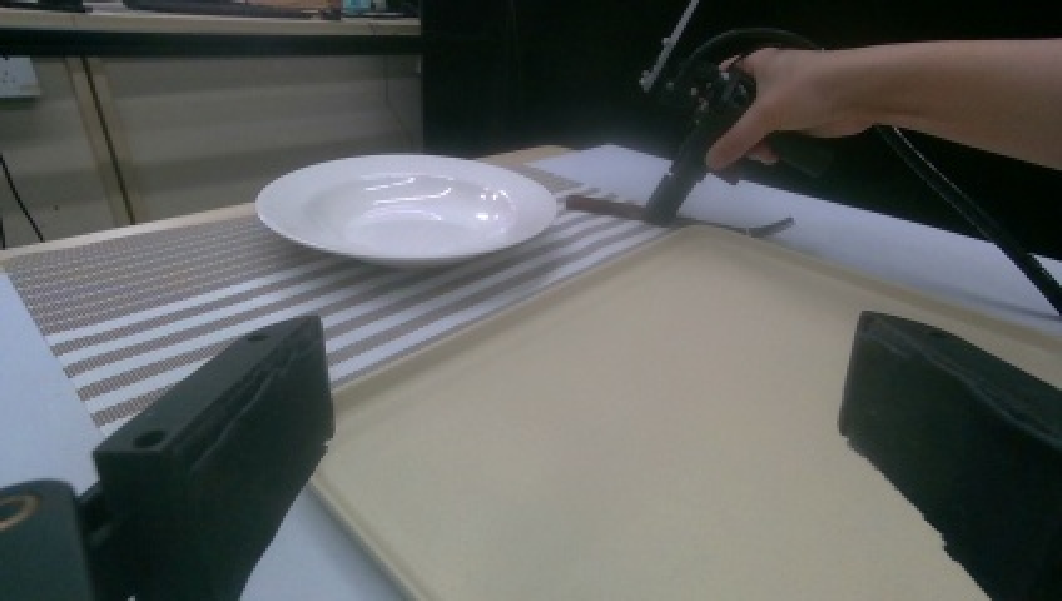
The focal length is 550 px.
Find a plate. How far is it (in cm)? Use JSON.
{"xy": [407, 204], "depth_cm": 45.4}
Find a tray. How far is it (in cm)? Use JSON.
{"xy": [652, 414], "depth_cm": 26.0}
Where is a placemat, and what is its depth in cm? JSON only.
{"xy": [149, 289], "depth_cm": 32.6}
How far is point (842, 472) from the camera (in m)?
0.24
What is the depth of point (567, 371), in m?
0.28
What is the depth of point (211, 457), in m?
0.06
